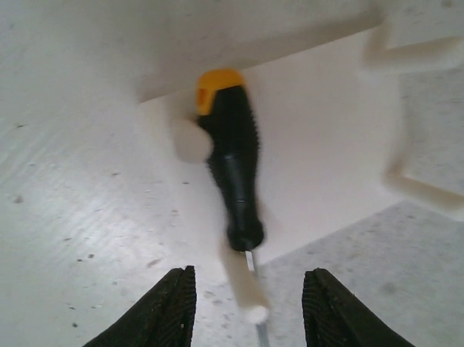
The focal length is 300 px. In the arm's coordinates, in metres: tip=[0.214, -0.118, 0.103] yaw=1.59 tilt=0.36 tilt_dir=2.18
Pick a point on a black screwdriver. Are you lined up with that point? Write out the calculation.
Black screwdriver: pixel (230, 173)
Spot straight below the gripper: (206, 195)
Error right in the picture ≈ 0.006 m
Error up in the picture ≈ 0.023 m
Picture right, in the arm's axes = (cos(yaw), sin(yaw)) = (cos(1.59), sin(1.59)) = (-0.019, 1.000)
Picture up, in the arm's axes = (-sin(yaw), cos(yaw)) = (-1.000, -0.019)
Move = error right × picture right + error up × picture up = 0.006 × (-0.019, 1.000) + 0.023 × (-1.000, -0.019) = (-0.023, 0.006) m
Goal = tip + move = (0.214, -0.118) + (-0.023, 0.006) = (0.191, -0.112) m
Distance to move = √((-0.023)² + 0.006²) = 0.024 m
Lined up (within 0.02 m)? 0.024 ≥ 0.02, so no
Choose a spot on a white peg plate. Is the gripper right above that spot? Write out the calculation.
White peg plate: pixel (323, 138)
Spot straight below the gripper: (206, 195)
Error right in the picture ≈ 0.075 m
Error up in the picture ≈ 0.034 m
Picture right, in the arm's axes = (cos(yaw), sin(yaw)) = (cos(1.59), sin(1.59)) = (-0.019, 1.000)
Picture up, in the arm's axes = (-sin(yaw), cos(yaw)) = (-1.000, -0.019)
Move = error right × picture right + error up × picture up = 0.075 × (-0.019, 1.000) + 0.034 × (-1.000, -0.019) = (-0.035, 0.074) m
Goal = tip + move = (0.214, -0.118) + (-0.035, 0.074) = (0.179, -0.044) m
Distance to move = √((-0.035)² + 0.074²) = 0.082 m
Lined up (within 0.02 m)? 0.082 ≥ 0.02, so no
